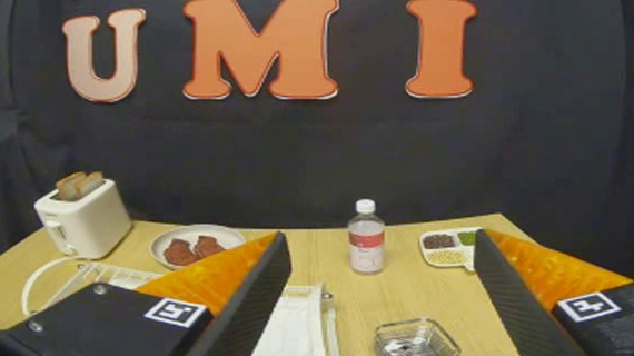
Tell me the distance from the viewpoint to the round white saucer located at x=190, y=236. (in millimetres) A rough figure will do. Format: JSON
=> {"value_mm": 745}
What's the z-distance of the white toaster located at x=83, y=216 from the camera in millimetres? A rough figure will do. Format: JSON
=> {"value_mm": 572}
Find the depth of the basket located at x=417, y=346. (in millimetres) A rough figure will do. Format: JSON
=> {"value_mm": 406}
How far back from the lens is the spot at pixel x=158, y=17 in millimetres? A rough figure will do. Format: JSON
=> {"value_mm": 677}
